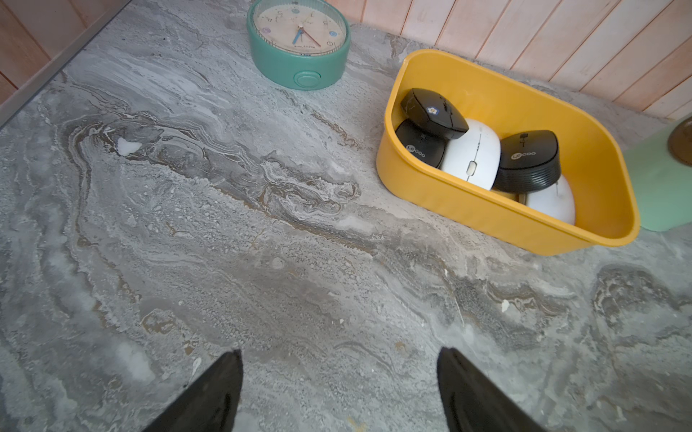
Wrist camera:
Prompt: Relative to my fingertips, how far to the side is the black mouse seen at (424, 144) (cm)?
Response: 8.5 to the right

Prompt: How far should I advance the hand so its fingertips are level with the black mouse seen at (424, 144) (cm)?
Response: 18.9

Prompt: How far must you still advance to be level with the storage box seen at (491, 99) (cm)?
Response: 25.0

